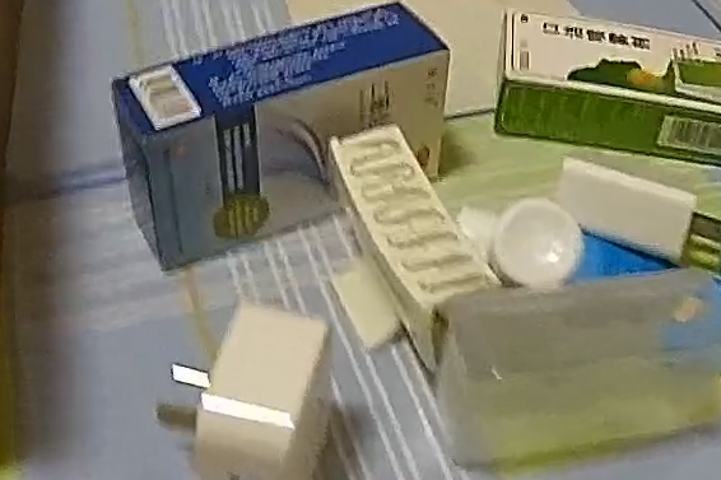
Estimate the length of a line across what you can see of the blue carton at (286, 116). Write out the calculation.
Real span: about 7.3 cm
Opposite edges: (262, 35), (317, 217)
Span in pixels = sqrt((317 - 262)^2 + (217 - 35)^2) = 190 px
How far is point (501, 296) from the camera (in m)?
0.28
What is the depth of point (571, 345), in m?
0.27
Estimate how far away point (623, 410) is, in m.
0.30
